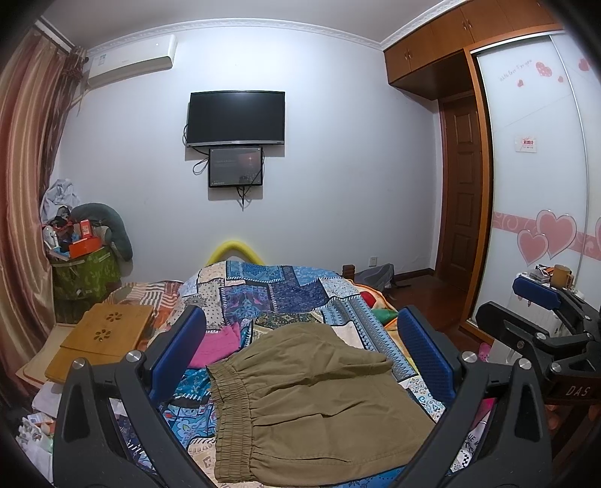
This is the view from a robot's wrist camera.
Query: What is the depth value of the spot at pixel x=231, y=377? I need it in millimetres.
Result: 389 millimetres
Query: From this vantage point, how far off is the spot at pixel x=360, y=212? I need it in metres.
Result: 1.989 metres
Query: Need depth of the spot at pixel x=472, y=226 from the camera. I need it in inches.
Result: 70.0 inches
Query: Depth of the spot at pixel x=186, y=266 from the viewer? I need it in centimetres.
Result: 164.3 centimetres
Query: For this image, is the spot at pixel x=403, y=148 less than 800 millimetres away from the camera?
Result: nope
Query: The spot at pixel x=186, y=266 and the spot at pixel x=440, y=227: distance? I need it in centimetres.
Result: 254.3 centimetres
